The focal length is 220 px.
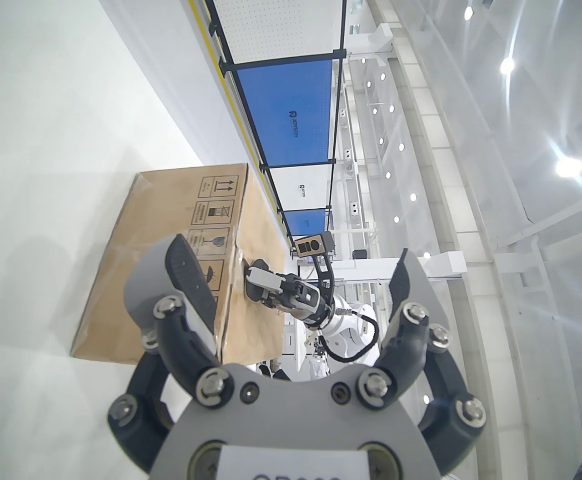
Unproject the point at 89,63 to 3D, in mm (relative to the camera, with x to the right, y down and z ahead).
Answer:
(-236, -201, 222)

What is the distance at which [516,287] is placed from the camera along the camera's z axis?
4632 mm

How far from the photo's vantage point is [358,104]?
30.465ft

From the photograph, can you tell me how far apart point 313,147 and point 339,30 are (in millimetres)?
1321

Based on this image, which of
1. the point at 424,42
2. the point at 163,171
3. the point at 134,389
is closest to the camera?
the point at 134,389

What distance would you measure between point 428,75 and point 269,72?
8852 millimetres

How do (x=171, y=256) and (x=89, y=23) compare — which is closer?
(x=171, y=256)

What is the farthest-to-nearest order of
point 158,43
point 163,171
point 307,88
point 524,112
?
point 524,112 → point 307,88 → point 158,43 → point 163,171

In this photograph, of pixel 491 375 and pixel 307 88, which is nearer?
pixel 307 88

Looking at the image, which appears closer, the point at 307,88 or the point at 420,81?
the point at 307,88

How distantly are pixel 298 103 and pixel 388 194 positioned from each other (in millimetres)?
7730

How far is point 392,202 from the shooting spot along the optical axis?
8.879 metres

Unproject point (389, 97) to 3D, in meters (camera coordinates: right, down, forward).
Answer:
(4.007, -6.186, 9.104)

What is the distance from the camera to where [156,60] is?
3.633 ft

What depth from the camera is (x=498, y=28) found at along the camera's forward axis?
4.497 m

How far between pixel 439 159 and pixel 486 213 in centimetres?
233.0

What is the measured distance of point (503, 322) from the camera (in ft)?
16.197

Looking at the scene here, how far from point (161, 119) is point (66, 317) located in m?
0.313

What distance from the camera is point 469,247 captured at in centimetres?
570.7

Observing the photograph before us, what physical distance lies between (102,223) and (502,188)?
7.205 meters

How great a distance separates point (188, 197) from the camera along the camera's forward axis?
0.264 meters

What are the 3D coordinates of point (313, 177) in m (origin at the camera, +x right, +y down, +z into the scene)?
(0.276, -1.015, 3.503)

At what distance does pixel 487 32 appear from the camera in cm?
482.9
